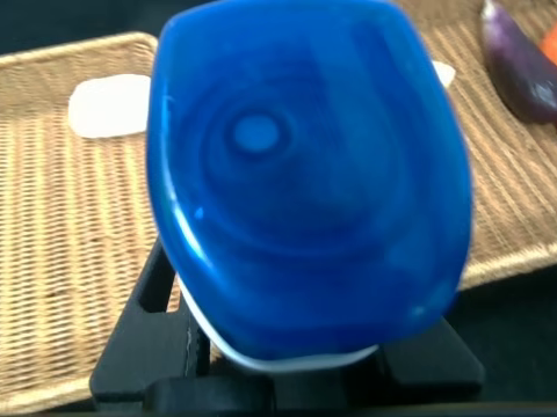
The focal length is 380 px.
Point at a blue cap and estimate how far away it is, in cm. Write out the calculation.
Location: (311, 174)
Endpoints: (147, 180), (471, 180)
Size in pixels = 471 - 147 = 324 px
Actual size ≈ 5.1 cm
Distance from the camera = focal length × actual size / size in pixels = 380 × 5.1 / 324 = 6.0 cm
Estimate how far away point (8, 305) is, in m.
0.312
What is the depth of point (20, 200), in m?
0.359
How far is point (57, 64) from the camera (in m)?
0.356
